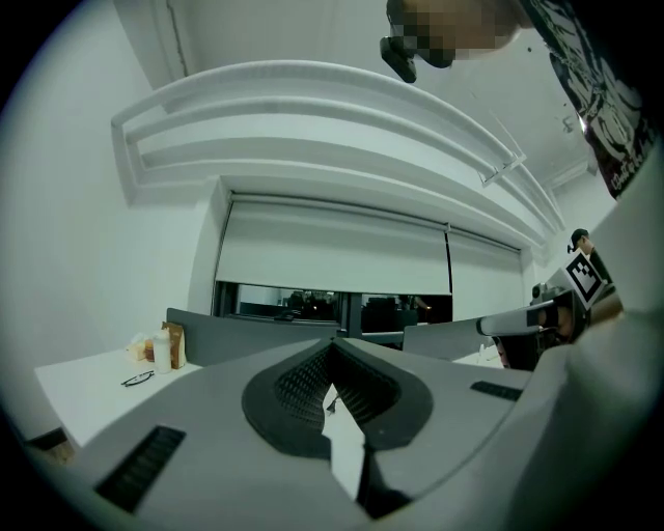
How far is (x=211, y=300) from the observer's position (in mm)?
827

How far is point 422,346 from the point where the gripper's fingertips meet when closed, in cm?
82.0

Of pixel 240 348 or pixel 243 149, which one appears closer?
pixel 240 348

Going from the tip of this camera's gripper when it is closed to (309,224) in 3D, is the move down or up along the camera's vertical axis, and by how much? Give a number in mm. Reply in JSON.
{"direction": "up", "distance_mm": 316}

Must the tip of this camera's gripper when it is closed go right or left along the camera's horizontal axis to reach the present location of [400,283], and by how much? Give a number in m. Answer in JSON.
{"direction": "right", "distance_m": 0.478}

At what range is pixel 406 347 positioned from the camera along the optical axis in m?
0.665

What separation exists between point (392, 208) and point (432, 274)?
589mm

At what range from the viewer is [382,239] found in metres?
1.079

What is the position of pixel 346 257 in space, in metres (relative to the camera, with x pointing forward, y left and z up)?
(1.009, -0.096, 0.042)

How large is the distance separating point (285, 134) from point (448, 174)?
1.162m

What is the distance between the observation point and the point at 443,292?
1080 mm

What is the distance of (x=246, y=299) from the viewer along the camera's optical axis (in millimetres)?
1032

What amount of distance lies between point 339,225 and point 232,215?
29.15 inches

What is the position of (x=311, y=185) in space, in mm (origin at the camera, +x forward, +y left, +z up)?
(892, 119, 483)

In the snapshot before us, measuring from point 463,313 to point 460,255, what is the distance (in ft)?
1.692

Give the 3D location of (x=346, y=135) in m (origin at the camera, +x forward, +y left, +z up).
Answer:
(0.817, -0.092, 0.809)

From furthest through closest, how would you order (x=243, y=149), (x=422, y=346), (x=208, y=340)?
(x=243, y=149) > (x=422, y=346) > (x=208, y=340)

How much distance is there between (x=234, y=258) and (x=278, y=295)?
0.381 metres

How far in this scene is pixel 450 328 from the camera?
2.367 ft

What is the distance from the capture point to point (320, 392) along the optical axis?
81mm

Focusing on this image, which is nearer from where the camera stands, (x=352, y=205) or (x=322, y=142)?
(x=322, y=142)

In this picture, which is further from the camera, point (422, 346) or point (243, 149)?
point (243, 149)

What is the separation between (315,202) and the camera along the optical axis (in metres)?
1.010

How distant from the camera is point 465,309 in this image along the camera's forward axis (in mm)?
1090

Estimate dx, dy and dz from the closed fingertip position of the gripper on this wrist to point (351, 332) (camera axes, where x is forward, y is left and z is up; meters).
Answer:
(0.839, -0.119, -0.384)

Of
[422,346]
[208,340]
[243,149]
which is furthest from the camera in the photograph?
[243,149]

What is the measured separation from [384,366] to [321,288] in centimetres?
89.1
